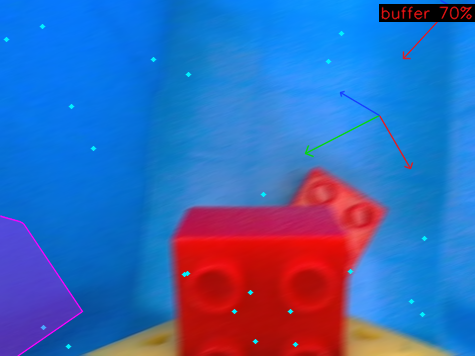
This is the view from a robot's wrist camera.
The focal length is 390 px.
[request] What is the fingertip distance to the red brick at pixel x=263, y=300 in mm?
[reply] 30 millimeters
